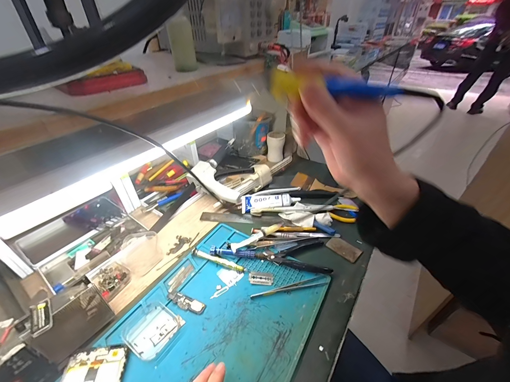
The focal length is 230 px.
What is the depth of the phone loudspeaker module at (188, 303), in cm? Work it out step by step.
Edges: (167, 294), (204, 311)
True span across the line of sight: about 6.5 cm
Span in the image = sqrt((204 - 167)^2 + (311 - 294)^2) = 41 px
Distance = focal length * true span / span in the image = 230 * 6.5 / 41 = 36.5 cm
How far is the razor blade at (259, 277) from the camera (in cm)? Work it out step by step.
Edges: (248, 277), (273, 279)
True span across the line of sight: about 4.5 cm
Span in the image = sqrt((273 - 248)^2 + (279 - 277)^2) = 25 px
Distance = focal length * true span / span in the image = 230 * 4.5 / 25 = 41.4 cm
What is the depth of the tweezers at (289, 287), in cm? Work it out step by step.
Edges: (249, 296), (328, 279)
True span across the line of sight: about 13.6 cm
Span in the image = sqrt((328 - 249)^2 + (296 - 279)^2) = 81 px
Distance = focal length * true span / span in the image = 230 * 13.6 / 81 = 38.6 cm
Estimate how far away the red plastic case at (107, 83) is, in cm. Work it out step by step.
Edges: (60, 91), (146, 75)
True span across the line of sight: about 10.6 cm
Span in the image = sqrt((146 - 60)^2 + (91 - 75)^2) = 87 px
Distance = focal length * true span / span in the image = 230 * 10.6 / 87 = 28.0 cm
